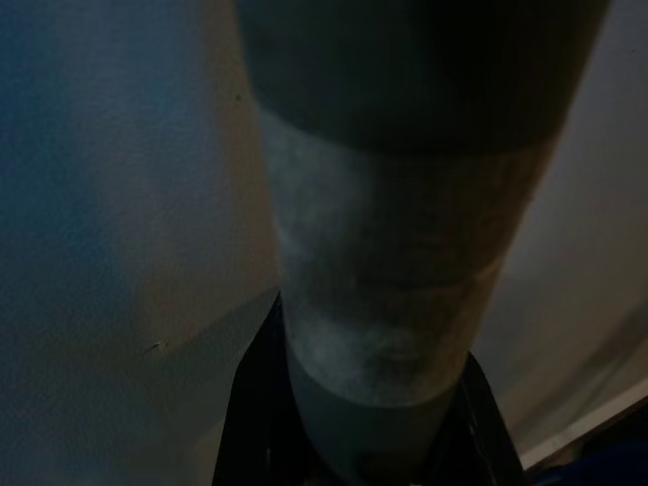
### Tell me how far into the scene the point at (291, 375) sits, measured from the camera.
0.063 metres or so.

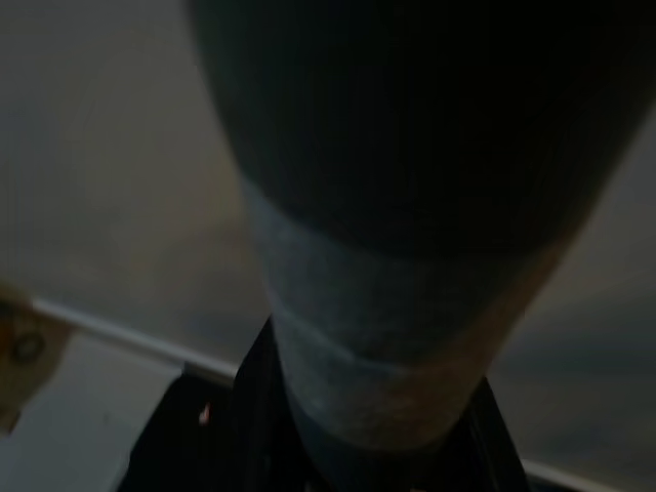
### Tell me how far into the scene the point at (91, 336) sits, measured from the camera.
0.629 metres or so.

